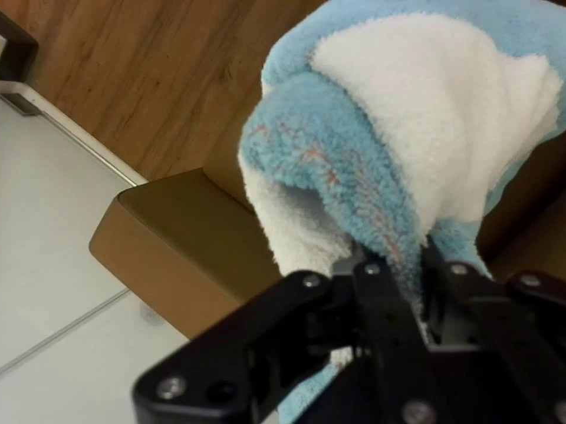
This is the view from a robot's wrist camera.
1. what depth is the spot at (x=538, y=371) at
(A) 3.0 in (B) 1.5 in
(A) 3.0 in
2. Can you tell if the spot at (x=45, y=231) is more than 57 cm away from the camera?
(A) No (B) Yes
(B) Yes
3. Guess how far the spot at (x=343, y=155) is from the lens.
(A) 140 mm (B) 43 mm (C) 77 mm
(A) 140 mm
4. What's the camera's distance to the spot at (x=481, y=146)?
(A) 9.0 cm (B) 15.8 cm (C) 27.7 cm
(B) 15.8 cm
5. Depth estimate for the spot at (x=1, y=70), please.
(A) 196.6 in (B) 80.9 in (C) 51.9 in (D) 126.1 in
(C) 51.9 in
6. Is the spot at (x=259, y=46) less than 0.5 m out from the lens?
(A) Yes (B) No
(B) No
